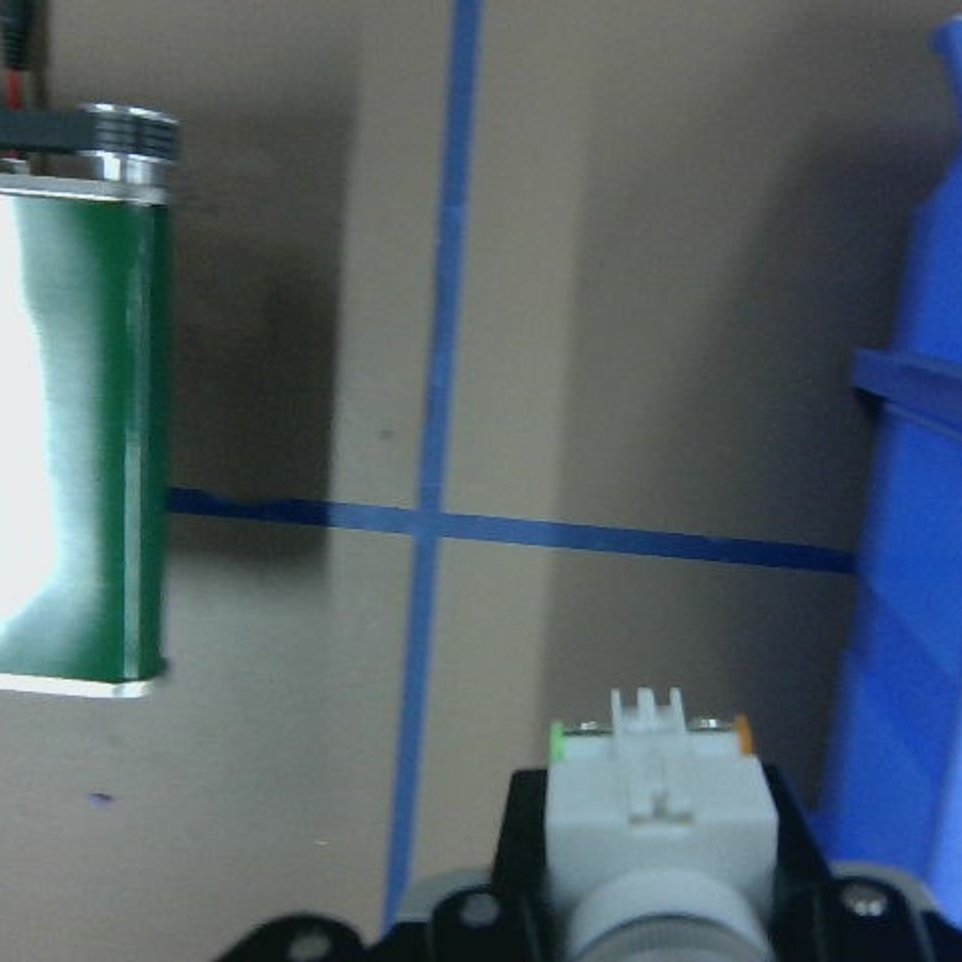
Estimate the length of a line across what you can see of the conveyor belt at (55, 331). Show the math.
True size ≈ 17.9 cm
Endpoints: (55, 111), (55, 692)
Apparent size = 692 - 111 = 581 px
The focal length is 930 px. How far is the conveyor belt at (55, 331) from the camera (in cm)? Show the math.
Depth = focal length · true size / apparent size = 930 · 17.9 / 581 = 28.7 cm
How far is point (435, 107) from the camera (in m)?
0.330
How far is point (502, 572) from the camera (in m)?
0.367
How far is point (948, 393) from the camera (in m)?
0.271
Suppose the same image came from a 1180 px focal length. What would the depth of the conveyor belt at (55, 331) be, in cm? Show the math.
Depth = focal length · true size / apparent size = 1180 · 17.9 / 581 = 36.4 cm
